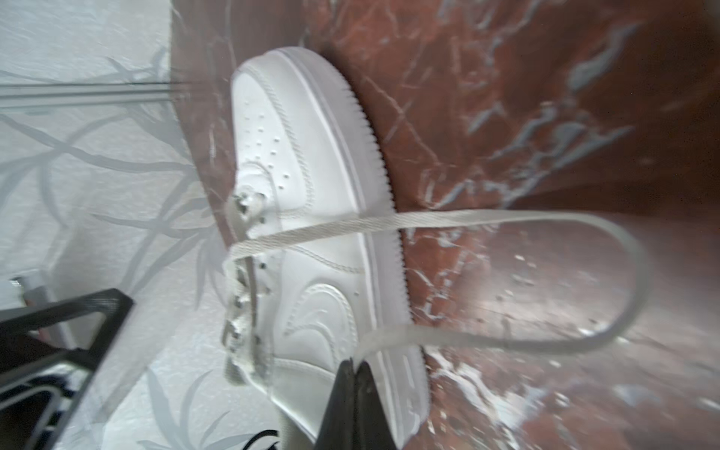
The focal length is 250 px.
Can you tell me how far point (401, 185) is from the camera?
0.500ft

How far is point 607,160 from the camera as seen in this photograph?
8.3cm

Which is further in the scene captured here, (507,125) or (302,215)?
(302,215)

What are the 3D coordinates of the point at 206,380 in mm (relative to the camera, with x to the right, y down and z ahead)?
(-386, 386, 681)

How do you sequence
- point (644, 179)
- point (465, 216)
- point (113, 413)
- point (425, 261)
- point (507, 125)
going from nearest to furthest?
1. point (644, 179)
2. point (507, 125)
3. point (465, 216)
4. point (425, 261)
5. point (113, 413)

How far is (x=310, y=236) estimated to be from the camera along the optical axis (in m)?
0.140

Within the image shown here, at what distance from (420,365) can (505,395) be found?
54 mm

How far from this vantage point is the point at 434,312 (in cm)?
16.4

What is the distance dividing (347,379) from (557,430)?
12.2cm

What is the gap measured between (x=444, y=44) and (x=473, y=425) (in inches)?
8.29

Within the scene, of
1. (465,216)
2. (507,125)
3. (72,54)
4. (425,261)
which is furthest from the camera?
(72,54)

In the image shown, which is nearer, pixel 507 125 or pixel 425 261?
pixel 507 125

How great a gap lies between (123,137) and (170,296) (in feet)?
1.226

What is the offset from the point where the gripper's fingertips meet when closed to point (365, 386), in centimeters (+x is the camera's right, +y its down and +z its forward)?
(0.6, -0.5, -1.7)

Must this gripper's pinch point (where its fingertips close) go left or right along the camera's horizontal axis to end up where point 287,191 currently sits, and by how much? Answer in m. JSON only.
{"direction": "left", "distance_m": 0.036}

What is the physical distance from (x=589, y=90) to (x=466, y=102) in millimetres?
40

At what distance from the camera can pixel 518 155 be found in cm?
10.2

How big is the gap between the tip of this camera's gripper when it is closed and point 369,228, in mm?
74

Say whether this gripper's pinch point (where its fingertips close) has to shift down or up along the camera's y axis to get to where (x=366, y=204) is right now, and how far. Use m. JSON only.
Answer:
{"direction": "up", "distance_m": 0.063}

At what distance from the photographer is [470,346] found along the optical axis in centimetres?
14.3

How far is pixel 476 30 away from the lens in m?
0.099

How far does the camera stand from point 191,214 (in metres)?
0.674

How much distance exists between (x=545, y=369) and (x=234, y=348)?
163 mm

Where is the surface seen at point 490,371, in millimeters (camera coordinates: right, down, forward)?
(80, 77, 145)

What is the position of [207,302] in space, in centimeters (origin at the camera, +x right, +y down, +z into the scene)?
(-38.9, 19.1, 68.9)

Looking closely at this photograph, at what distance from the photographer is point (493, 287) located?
12.7cm

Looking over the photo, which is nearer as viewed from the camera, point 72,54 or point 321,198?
point 321,198
